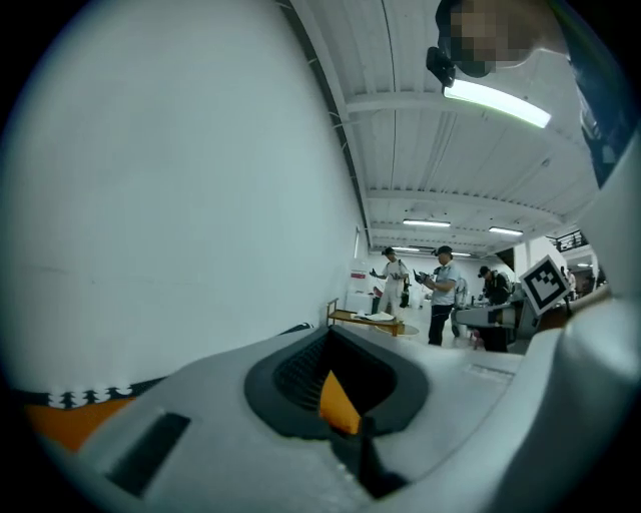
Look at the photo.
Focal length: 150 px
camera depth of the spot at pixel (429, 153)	1.61 metres
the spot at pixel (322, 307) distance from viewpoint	1.48 metres
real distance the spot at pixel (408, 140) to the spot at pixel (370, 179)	1.00 metres
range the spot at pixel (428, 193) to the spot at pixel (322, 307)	2.73 metres
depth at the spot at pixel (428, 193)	2.38 metres
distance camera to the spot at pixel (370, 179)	2.48 metres
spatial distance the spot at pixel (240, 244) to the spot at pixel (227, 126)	0.44 metres
